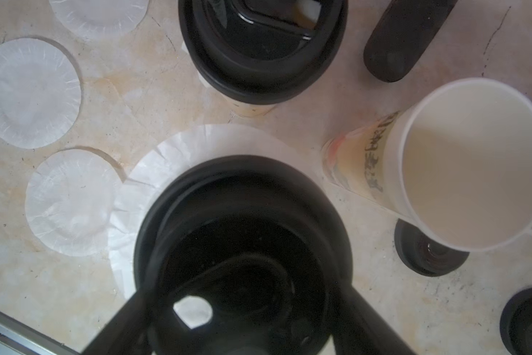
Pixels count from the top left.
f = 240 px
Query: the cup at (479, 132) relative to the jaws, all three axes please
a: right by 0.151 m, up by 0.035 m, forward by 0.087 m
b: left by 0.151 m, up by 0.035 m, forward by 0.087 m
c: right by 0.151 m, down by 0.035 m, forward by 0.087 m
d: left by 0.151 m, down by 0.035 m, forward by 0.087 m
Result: a
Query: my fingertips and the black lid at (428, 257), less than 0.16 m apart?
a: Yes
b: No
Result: b
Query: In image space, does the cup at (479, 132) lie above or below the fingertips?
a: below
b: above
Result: b
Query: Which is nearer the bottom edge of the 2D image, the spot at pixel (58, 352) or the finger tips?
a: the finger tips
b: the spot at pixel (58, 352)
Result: b
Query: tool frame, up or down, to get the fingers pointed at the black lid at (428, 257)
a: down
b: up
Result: a
